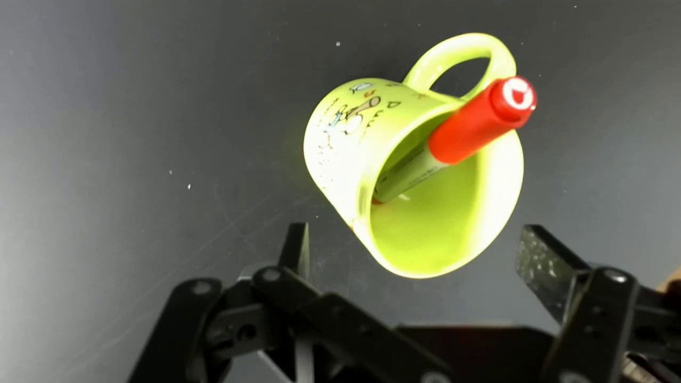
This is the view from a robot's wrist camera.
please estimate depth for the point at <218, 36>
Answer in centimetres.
21.0cm
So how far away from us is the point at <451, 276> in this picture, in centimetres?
35.0cm
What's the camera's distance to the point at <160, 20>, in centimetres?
19.8cm
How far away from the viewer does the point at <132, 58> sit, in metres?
0.199m
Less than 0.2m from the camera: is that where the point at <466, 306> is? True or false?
false
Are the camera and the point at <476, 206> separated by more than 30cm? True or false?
false
